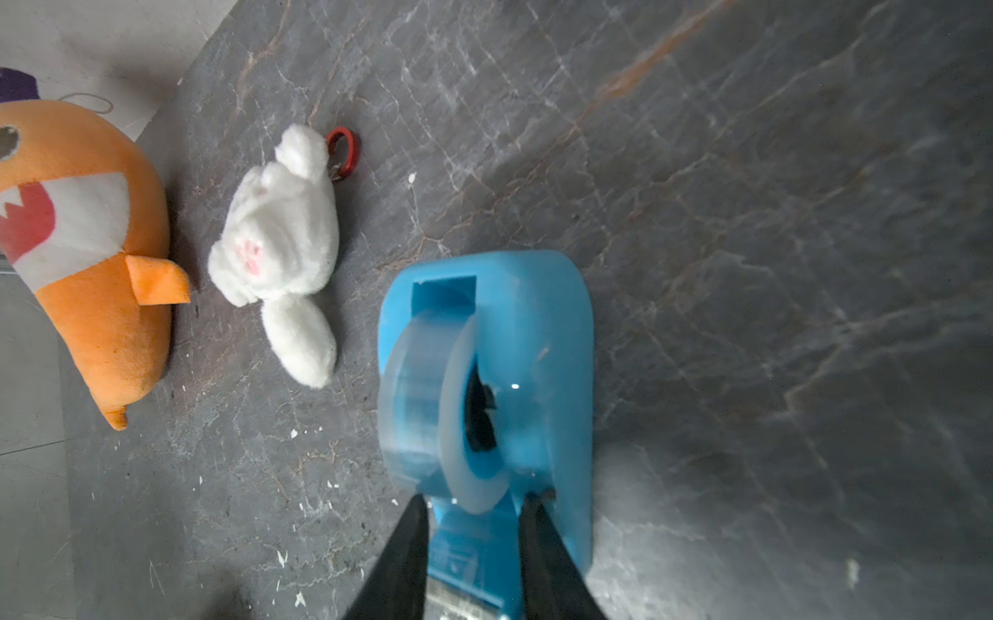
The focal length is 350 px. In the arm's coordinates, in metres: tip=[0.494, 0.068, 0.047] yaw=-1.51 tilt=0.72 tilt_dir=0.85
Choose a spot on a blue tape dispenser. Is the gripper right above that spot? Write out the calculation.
Blue tape dispenser: pixel (484, 319)
Going straight down, the gripper lands at: (485, 508)
Error right in the picture ~ 0.004 m
Error up in the picture ~ 0.048 m
Picture right, in the arm's axes = (cos(yaw), sin(yaw)) = (cos(-1.51), sin(-1.51)) = (0.061, -0.998)
Picture up, in the arm's axes = (-sin(yaw), cos(yaw)) = (0.998, 0.061)
Move = error right * picture right + error up * picture up = 0.004 * (0.061, -0.998) + 0.048 * (0.998, 0.061) = (0.048, -0.001) m
Goal = tip + move = (0.494, 0.068) + (0.048, -0.001) = (0.542, 0.067) m
Length of the move = sqrt(0.048**2 + (-0.001)**2) = 0.048 m
Lined up (within 0.02 m)? 0.048 >= 0.02, so no
